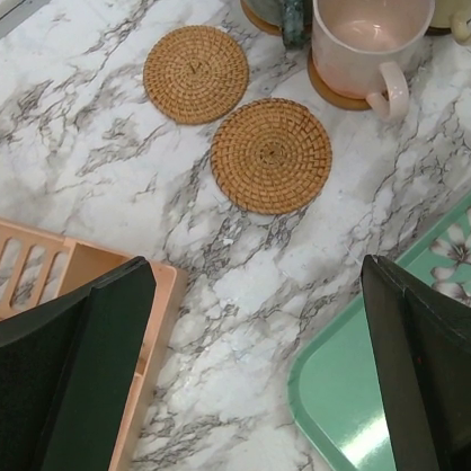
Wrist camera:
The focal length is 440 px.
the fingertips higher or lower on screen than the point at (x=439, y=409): higher
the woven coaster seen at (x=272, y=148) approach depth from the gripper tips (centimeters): 21.5
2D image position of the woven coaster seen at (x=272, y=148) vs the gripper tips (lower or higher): higher
